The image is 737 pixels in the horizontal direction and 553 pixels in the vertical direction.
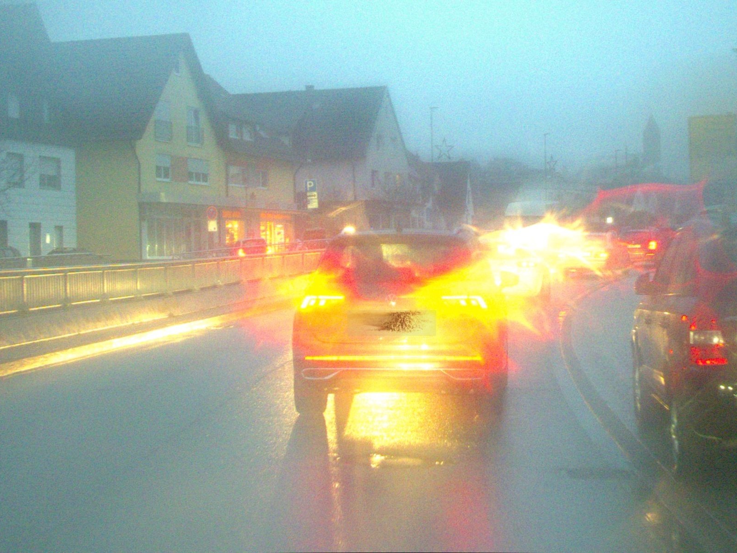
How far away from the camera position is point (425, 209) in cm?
1268

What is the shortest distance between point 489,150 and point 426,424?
7.37 ft

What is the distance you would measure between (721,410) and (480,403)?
3.67 m

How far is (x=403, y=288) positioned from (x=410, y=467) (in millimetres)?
2350

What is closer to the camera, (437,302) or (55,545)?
(55,545)

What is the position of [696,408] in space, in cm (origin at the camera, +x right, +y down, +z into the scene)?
(190, 76, 910)

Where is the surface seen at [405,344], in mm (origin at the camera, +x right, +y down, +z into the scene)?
(294, 544, 12661)

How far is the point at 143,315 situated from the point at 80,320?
3090 mm

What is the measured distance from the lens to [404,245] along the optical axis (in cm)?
1295

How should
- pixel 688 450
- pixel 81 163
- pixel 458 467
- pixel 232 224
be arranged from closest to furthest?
pixel 688 450
pixel 458 467
pixel 232 224
pixel 81 163

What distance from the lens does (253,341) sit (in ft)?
41.6

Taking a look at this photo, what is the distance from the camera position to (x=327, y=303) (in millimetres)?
12758

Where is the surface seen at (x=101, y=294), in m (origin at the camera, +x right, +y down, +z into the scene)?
(-4.30, 0.29, 25.46)

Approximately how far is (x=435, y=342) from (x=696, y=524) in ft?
13.3

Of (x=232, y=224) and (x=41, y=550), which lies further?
(x=232, y=224)

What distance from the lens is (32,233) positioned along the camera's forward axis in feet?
235

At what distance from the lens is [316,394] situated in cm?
1272

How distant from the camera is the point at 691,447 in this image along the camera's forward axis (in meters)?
9.65

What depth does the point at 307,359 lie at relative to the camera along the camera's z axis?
12.7m

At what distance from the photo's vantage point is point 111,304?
84.9ft

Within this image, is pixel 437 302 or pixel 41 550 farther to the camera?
pixel 437 302

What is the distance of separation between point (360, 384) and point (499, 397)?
3.69 ft

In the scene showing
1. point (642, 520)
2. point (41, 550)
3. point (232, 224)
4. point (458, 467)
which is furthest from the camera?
point (232, 224)
